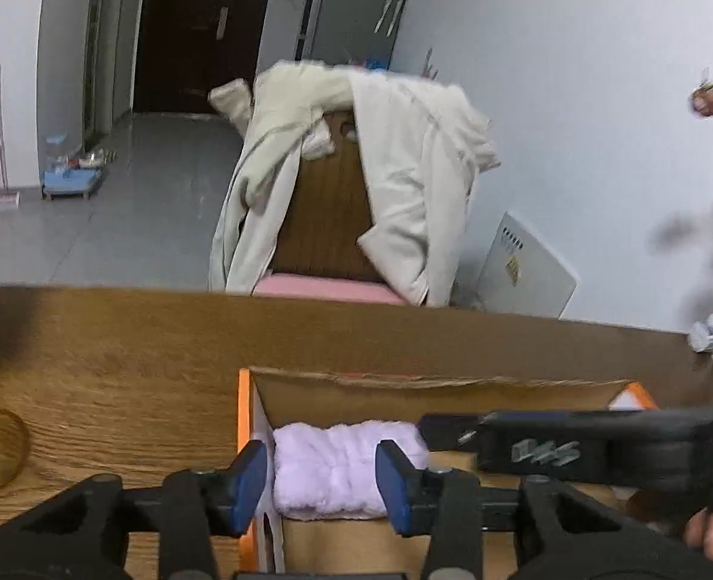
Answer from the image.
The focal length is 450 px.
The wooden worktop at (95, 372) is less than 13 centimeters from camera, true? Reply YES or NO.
NO

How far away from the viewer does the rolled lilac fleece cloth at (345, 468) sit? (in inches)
I'd estimate 9.8 inches.

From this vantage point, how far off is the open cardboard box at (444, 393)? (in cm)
Approximately 29.7 centimeters.

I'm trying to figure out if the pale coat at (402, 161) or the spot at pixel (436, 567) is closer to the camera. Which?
The nearer one is the spot at pixel (436, 567).

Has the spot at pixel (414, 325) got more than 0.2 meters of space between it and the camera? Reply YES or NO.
YES

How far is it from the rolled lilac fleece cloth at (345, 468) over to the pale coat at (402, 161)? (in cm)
~77.0 centimeters

